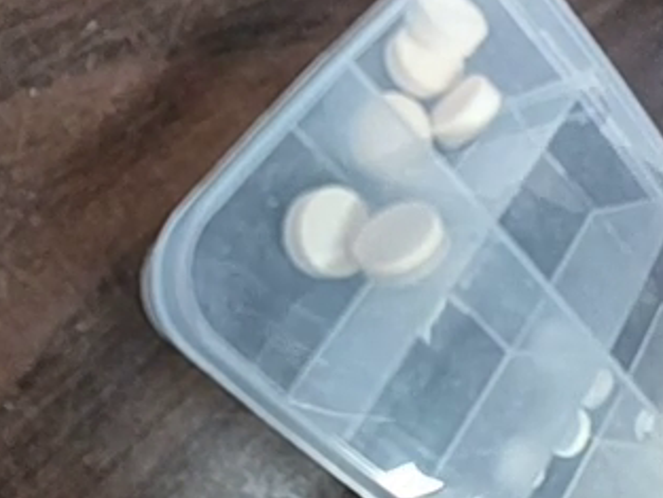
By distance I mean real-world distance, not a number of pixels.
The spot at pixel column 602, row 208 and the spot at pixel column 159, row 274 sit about 6.7cm from each other.
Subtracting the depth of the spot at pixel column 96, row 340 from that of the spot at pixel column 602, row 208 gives 2.6cm.
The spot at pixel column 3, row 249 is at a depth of 7.5cm.
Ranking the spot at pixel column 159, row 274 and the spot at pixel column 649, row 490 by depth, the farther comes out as the spot at pixel column 649, row 490.
